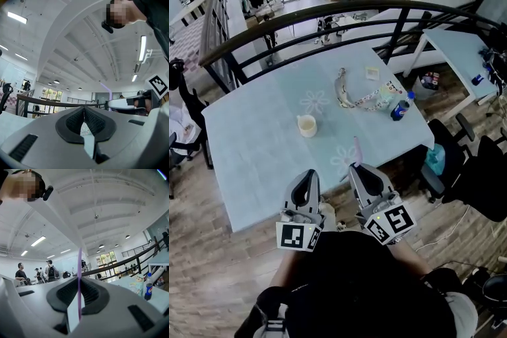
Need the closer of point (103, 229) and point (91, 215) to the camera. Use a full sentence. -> Of point (103, 229) and point (91, 215), nearest the camera position is point (91, 215).
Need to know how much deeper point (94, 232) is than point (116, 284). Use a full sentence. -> In this image, point (94, 232) is behind point (116, 284) by roughly 362cm.
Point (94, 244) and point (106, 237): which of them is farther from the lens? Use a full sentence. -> For point (94, 244) versus point (106, 237), the deeper object is point (94, 244).
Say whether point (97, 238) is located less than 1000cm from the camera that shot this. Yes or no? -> yes
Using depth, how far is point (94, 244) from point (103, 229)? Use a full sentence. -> The 3D distance between point (94, 244) and point (103, 229) comes to 240cm.
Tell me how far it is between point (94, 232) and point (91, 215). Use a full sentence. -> Going straight from point (94, 232) to point (91, 215) covers 189cm.
